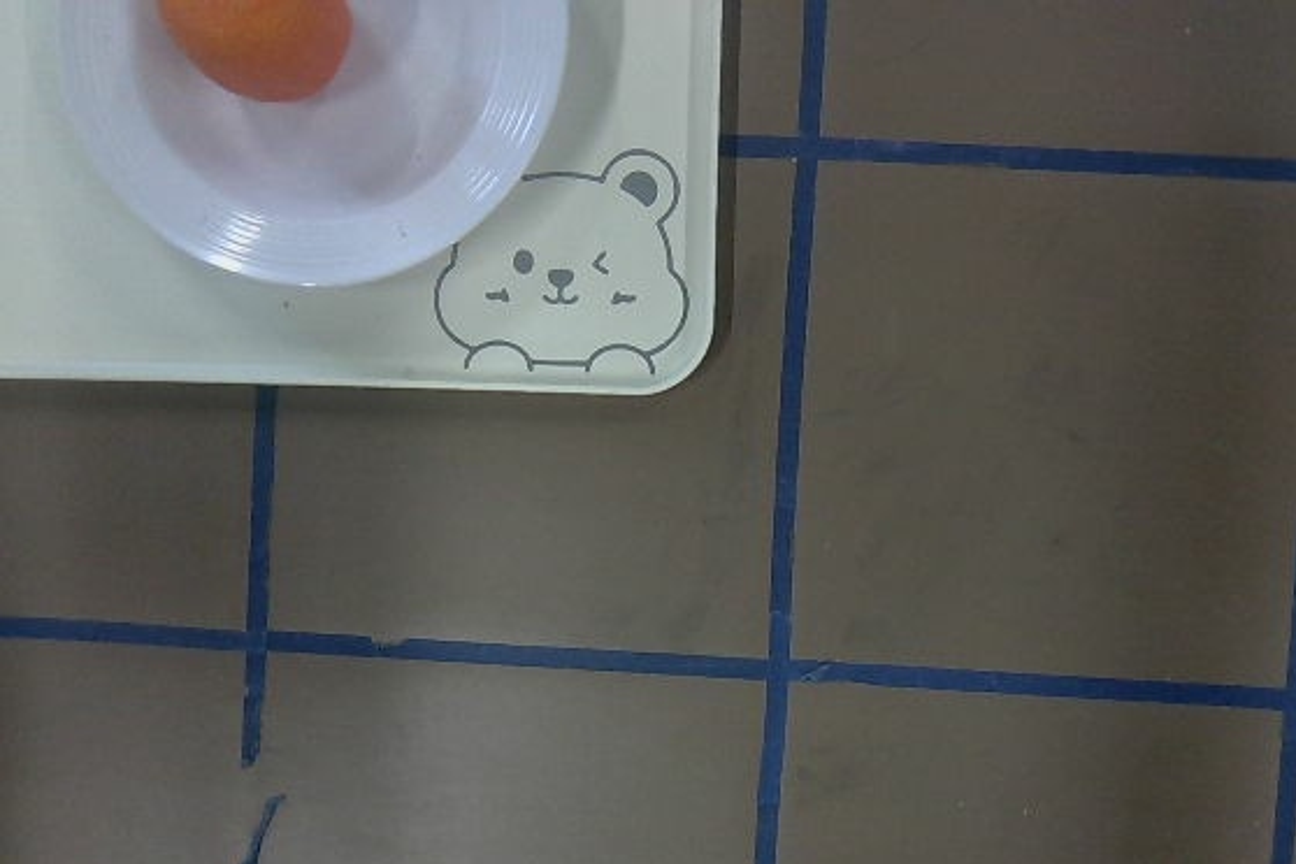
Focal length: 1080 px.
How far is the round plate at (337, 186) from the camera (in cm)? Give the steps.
Actual size ≈ 20.8 cm
Opposite edges: (84, 142), (537, 142)
Size in the image = 537 - 84 = 453 px
Depth = focal length × actual size / size in the image = 1080 × 20.8 / 453 = 49.6 cm
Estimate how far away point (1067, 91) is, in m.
0.487
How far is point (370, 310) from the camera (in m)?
0.498
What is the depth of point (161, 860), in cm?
50.9
